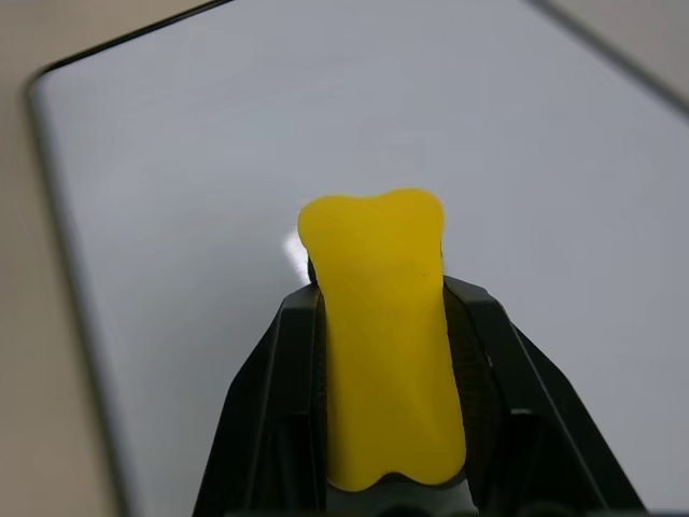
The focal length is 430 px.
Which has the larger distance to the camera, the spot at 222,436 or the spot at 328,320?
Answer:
That's the spot at 328,320.
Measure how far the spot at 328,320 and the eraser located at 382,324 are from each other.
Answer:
~1.1 cm
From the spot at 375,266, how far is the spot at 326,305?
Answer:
About 1.4 cm, straight-line.
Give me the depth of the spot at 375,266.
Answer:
9.3 cm, roughly.
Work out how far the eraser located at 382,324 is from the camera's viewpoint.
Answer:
It's roughly 8.6 cm from the lens.
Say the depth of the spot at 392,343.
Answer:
Looks like 8.5 cm.
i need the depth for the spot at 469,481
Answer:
I'd say 7.3 cm.
